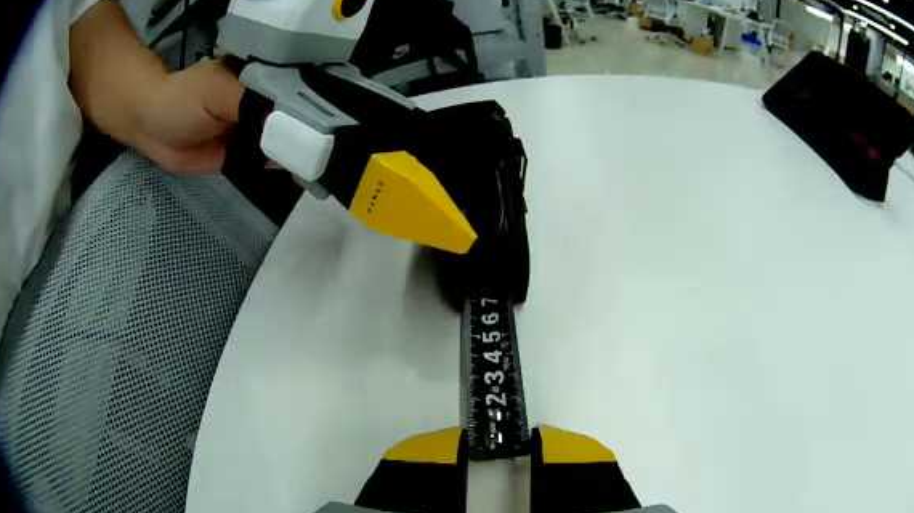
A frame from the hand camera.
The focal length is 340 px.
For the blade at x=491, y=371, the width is 2 centimetres.
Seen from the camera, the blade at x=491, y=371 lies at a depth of 13 centimetres.
